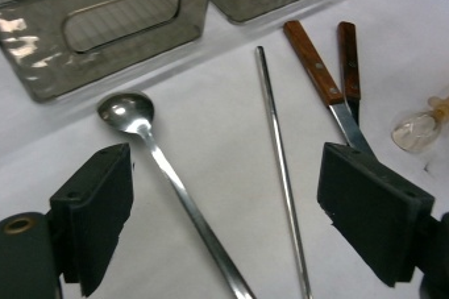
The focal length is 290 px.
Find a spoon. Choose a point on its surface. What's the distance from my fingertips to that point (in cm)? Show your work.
Where the fingertips would meet: at (230, 157), depth ≈ 11.2 cm
Spoon: at (416, 131), depth ≈ 22.5 cm
Ahead = object depth - fingertip depth = 22.5 - 11.2 = 11.3 cm
Right of the fingertips ≈ 16.0 cm
Down from the fingertips ≈ -1.4 cm
Total distance = √(ahead² + right² + down²) = √(11.3² + 16.0² + (-1.4)²) = 19.6 cm
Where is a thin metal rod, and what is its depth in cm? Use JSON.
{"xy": [269, 95], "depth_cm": 22.8}
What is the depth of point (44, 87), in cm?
18.8
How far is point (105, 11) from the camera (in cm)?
17.2
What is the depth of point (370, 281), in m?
0.168
